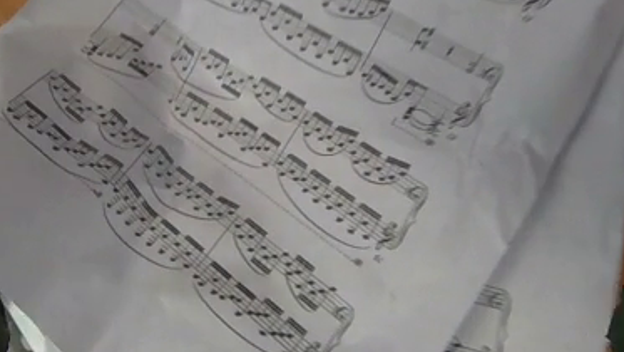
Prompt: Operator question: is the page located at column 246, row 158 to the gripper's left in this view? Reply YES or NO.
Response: YES

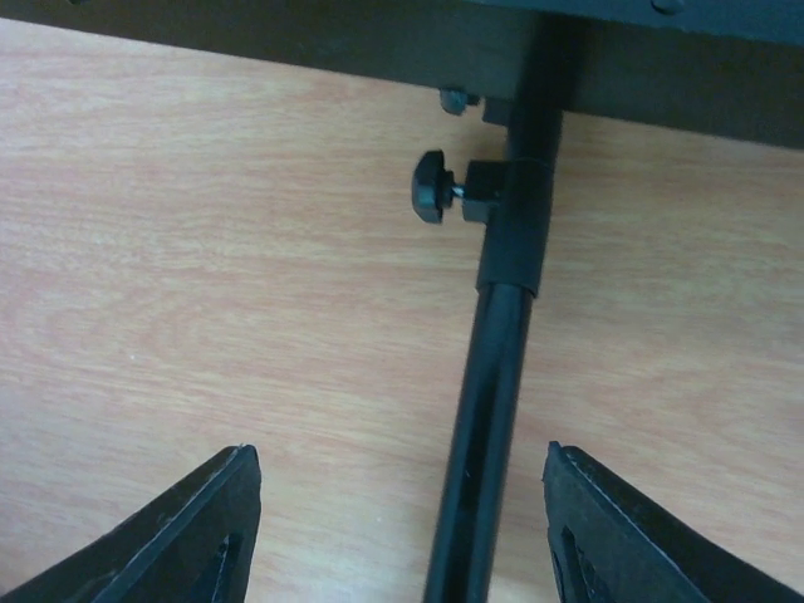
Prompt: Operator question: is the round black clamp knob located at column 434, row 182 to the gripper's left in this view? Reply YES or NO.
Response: NO

